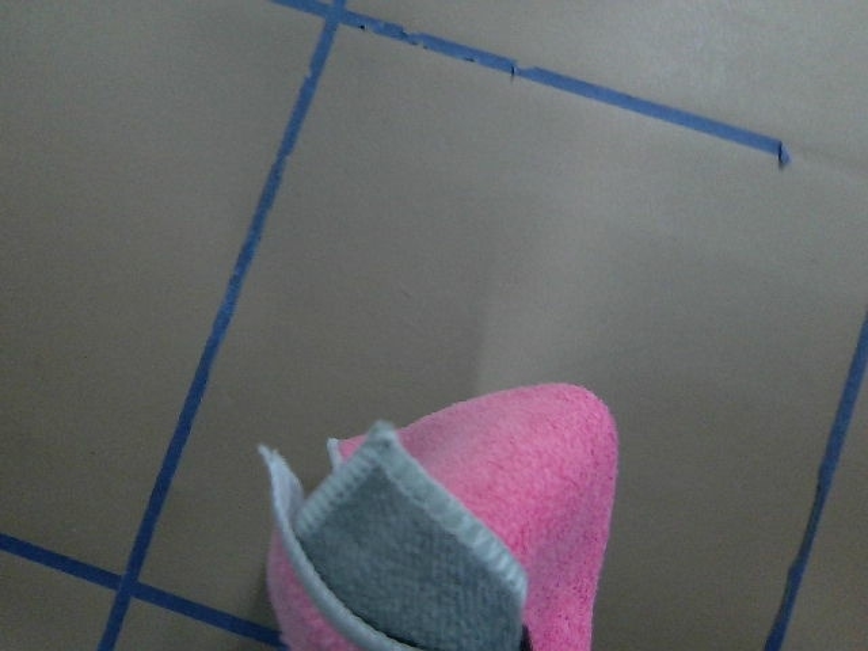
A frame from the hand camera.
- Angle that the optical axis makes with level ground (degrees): 86 degrees
